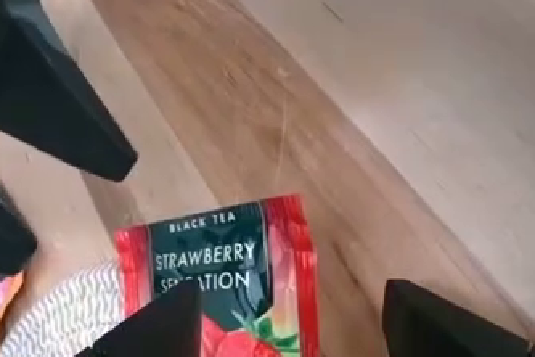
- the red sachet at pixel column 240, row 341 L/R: Left
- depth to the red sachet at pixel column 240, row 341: 119 mm
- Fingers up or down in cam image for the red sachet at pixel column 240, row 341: Down
